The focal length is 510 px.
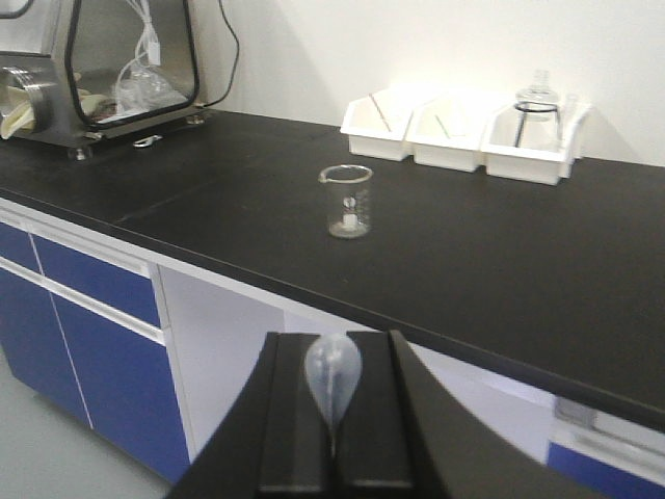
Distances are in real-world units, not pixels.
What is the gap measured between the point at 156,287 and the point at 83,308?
27.4cm

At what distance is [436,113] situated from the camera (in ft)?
3.726

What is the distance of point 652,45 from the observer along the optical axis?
0.963 meters

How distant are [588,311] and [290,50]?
108.0 cm

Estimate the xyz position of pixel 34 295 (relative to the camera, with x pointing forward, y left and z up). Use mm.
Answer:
(1189, 690, -144)

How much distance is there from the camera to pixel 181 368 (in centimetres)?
99.6

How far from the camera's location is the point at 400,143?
1092 mm

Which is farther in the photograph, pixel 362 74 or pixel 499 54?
pixel 362 74

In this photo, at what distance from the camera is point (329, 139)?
1.291 meters

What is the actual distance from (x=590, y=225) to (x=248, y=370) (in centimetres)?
73.0

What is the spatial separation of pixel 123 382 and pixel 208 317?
0.317 m

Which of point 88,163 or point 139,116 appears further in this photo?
point 139,116

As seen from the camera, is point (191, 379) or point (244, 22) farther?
point (244, 22)

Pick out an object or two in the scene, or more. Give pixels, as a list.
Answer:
- clear pipette [333,379]

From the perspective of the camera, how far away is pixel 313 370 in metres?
0.102

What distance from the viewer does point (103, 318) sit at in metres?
1.050

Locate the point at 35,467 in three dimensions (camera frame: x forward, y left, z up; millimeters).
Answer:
(1354, 785, -616)

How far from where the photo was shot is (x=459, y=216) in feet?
2.765
